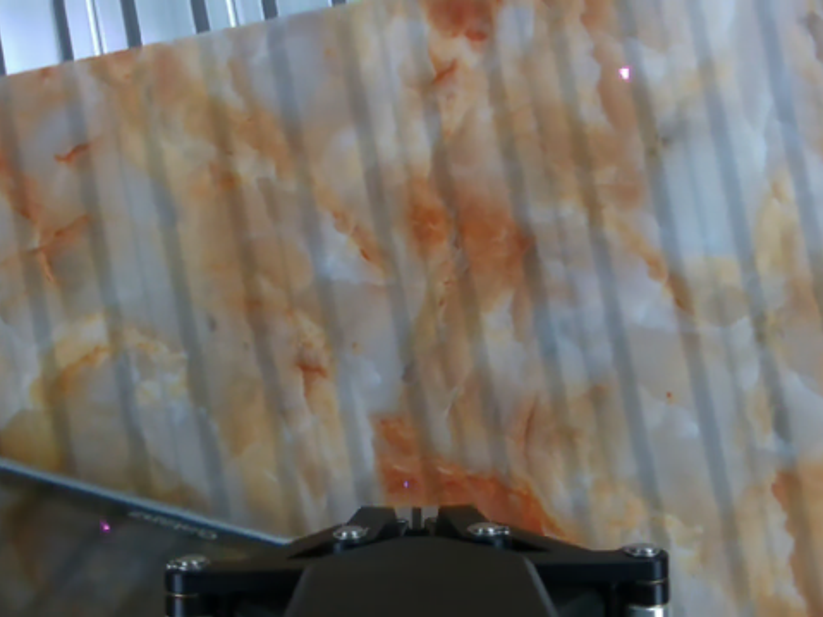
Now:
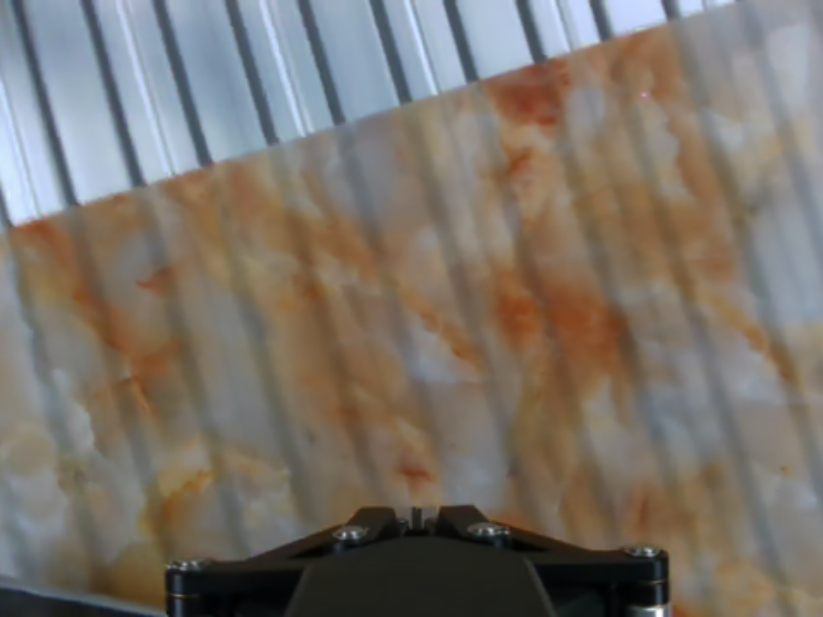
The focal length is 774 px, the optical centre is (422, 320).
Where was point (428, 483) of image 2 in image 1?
[322, 379]
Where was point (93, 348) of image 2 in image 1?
[5, 215]
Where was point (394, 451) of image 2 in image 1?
[293, 345]
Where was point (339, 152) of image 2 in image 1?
[268, 45]
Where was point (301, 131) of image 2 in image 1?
[232, 22]
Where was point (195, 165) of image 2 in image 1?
[124, 46]
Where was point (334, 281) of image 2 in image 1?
[250, 172]
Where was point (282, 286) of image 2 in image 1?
[198, 172]
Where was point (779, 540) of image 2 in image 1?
[659, 465]
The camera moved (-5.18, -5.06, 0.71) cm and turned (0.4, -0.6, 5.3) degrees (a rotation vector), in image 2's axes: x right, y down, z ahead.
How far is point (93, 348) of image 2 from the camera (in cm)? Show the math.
Same point in image 1: (5, 215)
Lens distortion: small
With the camera's turn undone = (5, 215) rotated by (-0.4, 0.6, -5.3) degrees = (8, 259)
Disparity in y = 259 − 348 = -89 px
Pixels from centre = 259 − 320 = -61 px
Depth = (focal length × move down − pixels from centre × move ahead) / disparity = (774 × (-5.06) − (-61) × 0.71) / (-89) = (-3916.44 − (-43.31)) / (-89) = -3873.13 / (-89) = 43.5 cm
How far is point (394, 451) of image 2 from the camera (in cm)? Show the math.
Same point in image 1: (293, 345)
Lens distortion: small
With the camera's turn undone = (293, 345) rotated by (-0.4, 0.6, -5.3) degrees = (304, 362)
Disparity in x = 304 − 394 = -90 px
Pixels from centre = 304 − 422 = -118 px
Depth = (focal length × move right − pixels from centre × move ahead) / disparity = (774 × (-5.18) − (-118) × 0.71) / (-90) = (-4009.32 − (-83.78)) / (-90) = -3925.54 / (-90) = 43.6 cm
